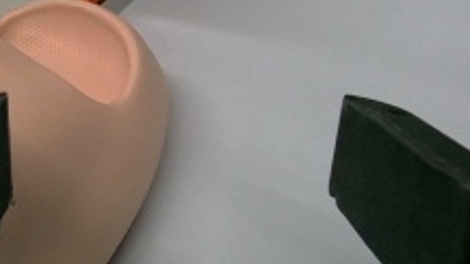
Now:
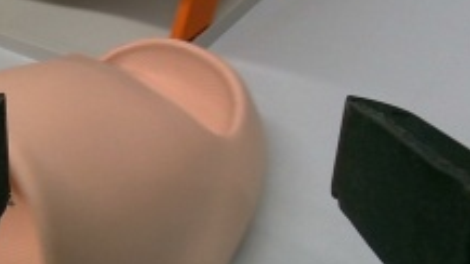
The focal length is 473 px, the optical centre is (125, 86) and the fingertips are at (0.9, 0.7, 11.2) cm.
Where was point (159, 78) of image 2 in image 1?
[56, 44]
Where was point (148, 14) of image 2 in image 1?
out of view
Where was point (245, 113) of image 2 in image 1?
[143, 76]
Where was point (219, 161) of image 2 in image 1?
[106, 130]
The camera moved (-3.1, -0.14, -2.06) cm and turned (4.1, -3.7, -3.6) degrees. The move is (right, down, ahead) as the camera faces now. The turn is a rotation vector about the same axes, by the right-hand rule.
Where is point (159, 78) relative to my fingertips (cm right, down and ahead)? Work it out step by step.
Match in image 1: (56, 44)
Lens distortion: small
Without the rotation = (56, 44) rotated by (-4.1, 3.7, 3.6) degrees = (89, 75)
Disparity in x = 89 - 159 = -70 px
Pixels from centre = 89 - 125 = -36 px
Depth = (focal length * move right - pixels from centre * move ahead) / disparity = (473 * (-3.1) - (-36) * (-2.06)) / (-70) = (-1466.3 - 74.16) / (-70) = -1540.46 / (-70) = 22.0 cm
Right of the camera = (x - centre x) * depth / focal length = (159 - 125) * 22.0 / 473 = 1.6 cm
Down from the camera = (y - centre y) * depth / focal length = (78 - 86) * 22.0 / 473 = -0.4 cm
From the fingertips = (right, down, depth) - fingertips = (1.6, -0.4, 22.0) - (0.9, 0.7, 11.2) = (0.7, -1.1, 10.8) cm
If I closed now, would that point be between the fingertips? no
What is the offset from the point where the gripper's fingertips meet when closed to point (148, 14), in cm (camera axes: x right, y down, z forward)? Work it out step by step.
Match in image 1: out of view, so can't triangulate
Depth ≈ 32.3 cm
Right of the camera = (x - centre x) * depth / focal length = (148 - 125) * 32.3 / 473 = 1.6 cm
Down from the camera = (y - centre y) * depth / focal length = (14 - 86) * 32.3 / 473 = -4.9 cm
From the fingertips = (right, down, depth) - fingertips = (1.6, -4.9, 32.3) - (0.9, 0.7, 11.2) = (0.7, -5.6, 21.1) cm
If I closed now, would that point be between the fingertips? no
